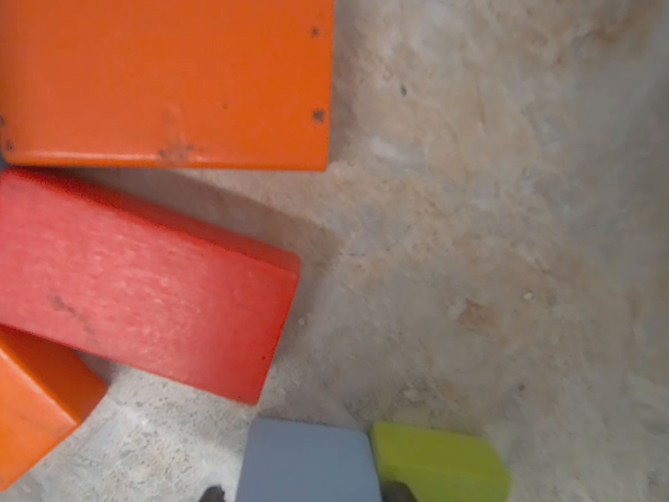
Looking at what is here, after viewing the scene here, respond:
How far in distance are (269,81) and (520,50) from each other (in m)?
0.054

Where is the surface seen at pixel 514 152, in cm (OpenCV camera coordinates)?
(3.9, -2.0, 9.7)

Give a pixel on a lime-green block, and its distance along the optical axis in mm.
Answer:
[438,481], 97 mm

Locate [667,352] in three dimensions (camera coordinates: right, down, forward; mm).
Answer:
(81, 23, 110)

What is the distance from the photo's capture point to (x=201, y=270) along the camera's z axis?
0.084m

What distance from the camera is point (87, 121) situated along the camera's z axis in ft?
0.252

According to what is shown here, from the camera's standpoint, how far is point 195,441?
110 mm

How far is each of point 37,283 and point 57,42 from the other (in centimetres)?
4.3

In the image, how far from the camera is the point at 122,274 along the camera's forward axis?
8.3 centimetres

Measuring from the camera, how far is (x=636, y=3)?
0.092m

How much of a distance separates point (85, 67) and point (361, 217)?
0.200 ft

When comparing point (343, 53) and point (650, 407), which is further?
point (650, 407)

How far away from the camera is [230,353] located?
0.291ft

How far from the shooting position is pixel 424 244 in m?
0.101

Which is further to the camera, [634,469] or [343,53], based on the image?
[634,469]

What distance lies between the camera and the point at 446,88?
0.306 ft

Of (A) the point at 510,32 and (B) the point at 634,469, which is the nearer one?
(A) the point at 510,32
